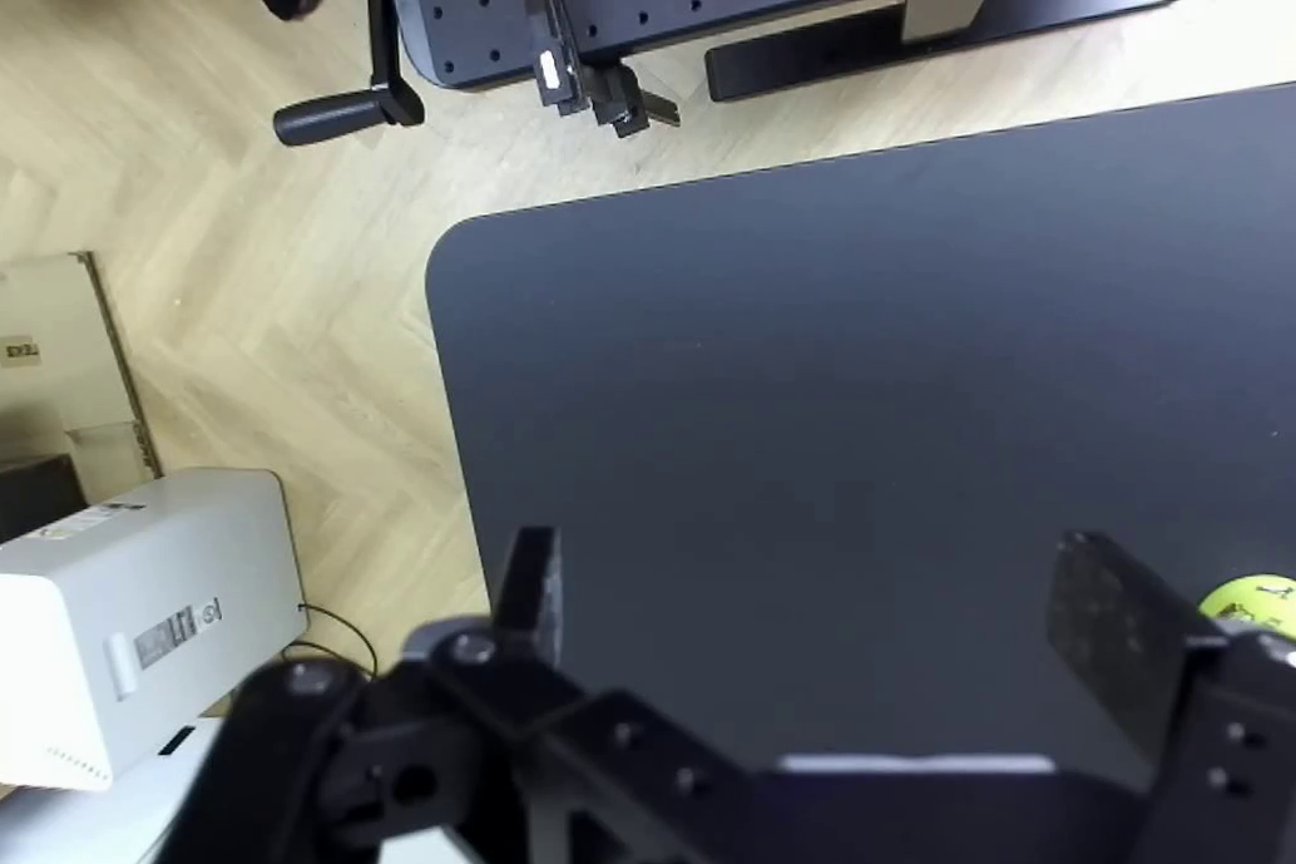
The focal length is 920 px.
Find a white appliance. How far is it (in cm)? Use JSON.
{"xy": [113, 618], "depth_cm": 131.8}
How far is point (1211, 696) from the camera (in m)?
0.099
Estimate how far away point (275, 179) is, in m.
1.521
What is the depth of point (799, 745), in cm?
74.7
